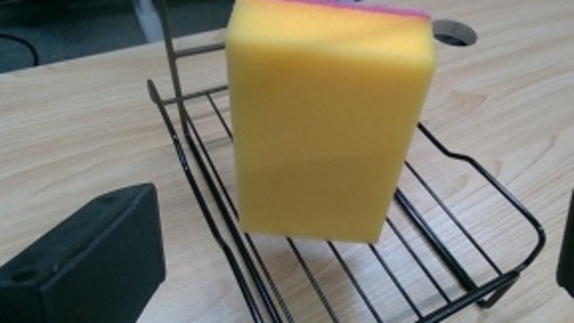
Query: Find the true width of the thick soft-edged sponge block. (Unit: centimeters) Just the number.
Result: 6.6
Query: Who's farther from the camera here, the rack located at (343, 300) or the thick soft-edged sponge block?
Result: rack
